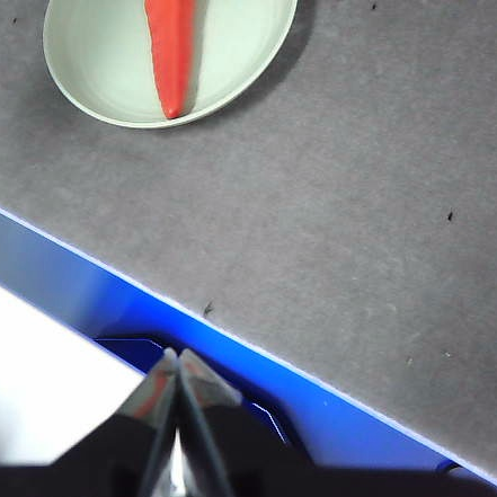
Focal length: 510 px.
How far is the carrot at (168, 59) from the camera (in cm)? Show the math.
Physical size ≈ 2.9 cm
Edges: (152, 59), (191, 59)
Apparent size = 191 - 152 = 39 px
Distance = focal length · physical size / apparent size = 510 · 2.9 / 39 = 37.9 cm
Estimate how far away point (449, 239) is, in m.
0.32
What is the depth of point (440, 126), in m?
0.34
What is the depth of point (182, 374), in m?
0.12
